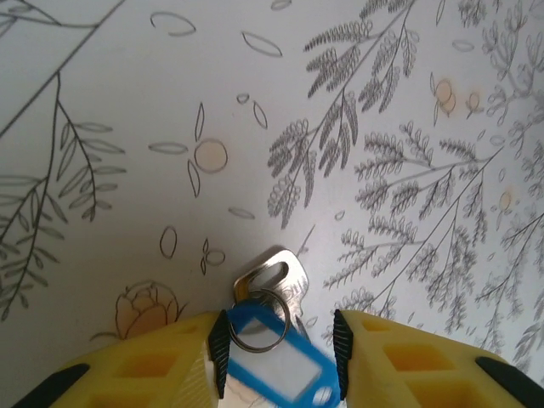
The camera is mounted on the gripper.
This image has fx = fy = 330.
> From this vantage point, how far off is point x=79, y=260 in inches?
~3.1 inches
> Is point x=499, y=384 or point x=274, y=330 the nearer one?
point x=499, y=384
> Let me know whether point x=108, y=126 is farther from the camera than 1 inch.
yes
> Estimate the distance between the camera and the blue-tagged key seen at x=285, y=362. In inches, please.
~4.3 inches
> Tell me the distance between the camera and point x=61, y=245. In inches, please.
~3.0 inches
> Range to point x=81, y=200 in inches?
~3.0 inches
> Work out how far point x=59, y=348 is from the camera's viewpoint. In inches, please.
~3.1 inches
